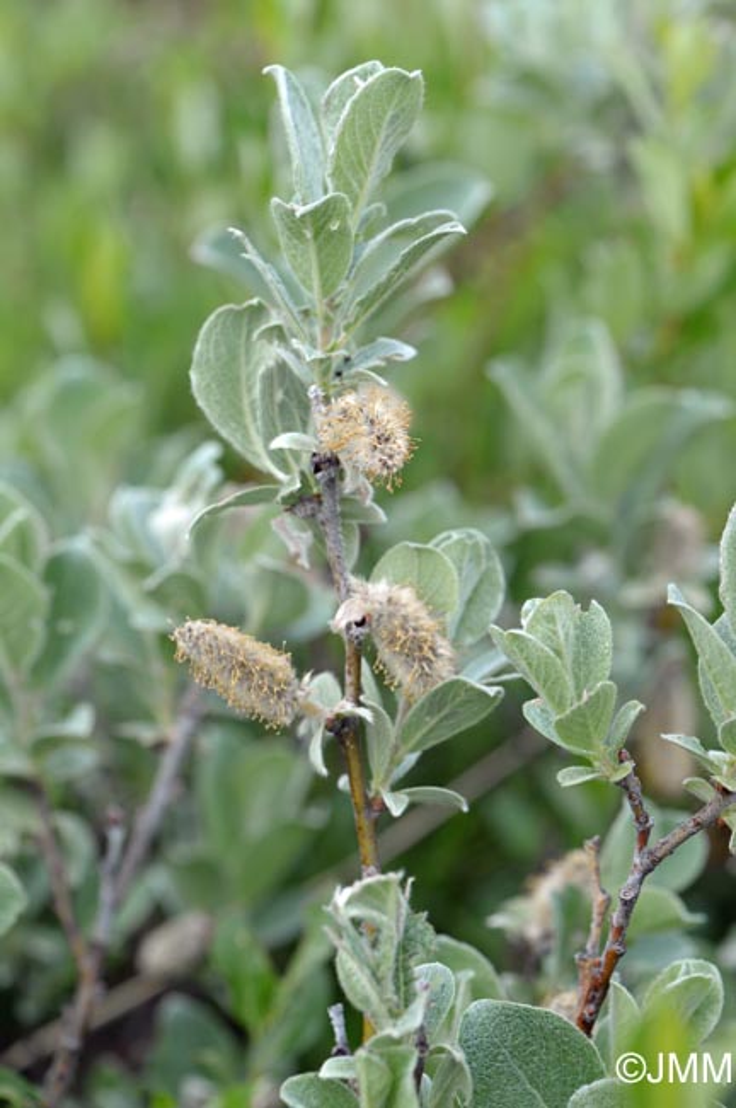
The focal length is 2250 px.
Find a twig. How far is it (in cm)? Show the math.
Location: (353, 665)
Edge pixels: (326, 454), (370, 873)
Size in pixels = √((370 − 326)² + (873 − 454)²) = 421 px
Real size ≈ 7.0 cm
Depth = focal length × real size ÷ size in pixels = 2250 × 7.0 ÷ 421 = 37.4 cm
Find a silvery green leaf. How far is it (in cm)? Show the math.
Location: (234, 379)
Edge pixels: (225, 305), (247, 461)
Size in pixels = √((247 − 225)² + (461 − 305)²) = 158 px
Real size ≈ 2.8 cm
Depth = focal length × real size ÷ size in pixels = 2250 × 2.8 ÷ 158 = 39.9 cm
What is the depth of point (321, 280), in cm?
37.9
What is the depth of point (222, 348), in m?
0.405
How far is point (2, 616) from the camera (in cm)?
46.1
